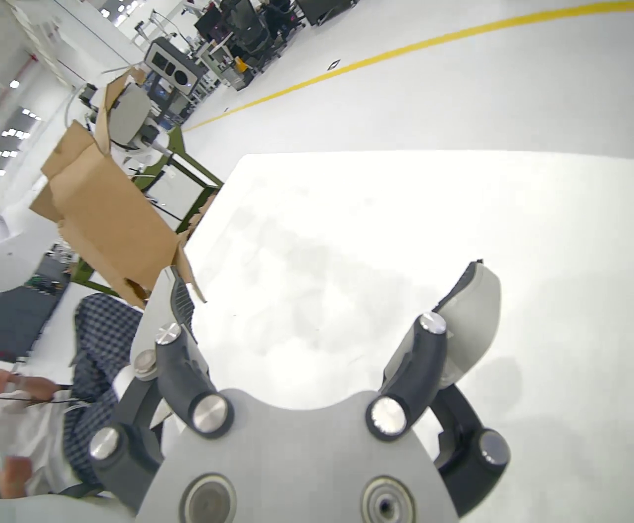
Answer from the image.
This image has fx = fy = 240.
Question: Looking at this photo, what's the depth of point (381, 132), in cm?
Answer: 131.6 centimetres

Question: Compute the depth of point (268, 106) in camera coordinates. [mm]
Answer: 2542 millimetres

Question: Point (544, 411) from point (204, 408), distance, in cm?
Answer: 24.3 centimetres

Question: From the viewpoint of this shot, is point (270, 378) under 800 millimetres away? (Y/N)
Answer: Y

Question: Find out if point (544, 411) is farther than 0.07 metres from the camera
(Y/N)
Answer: Y

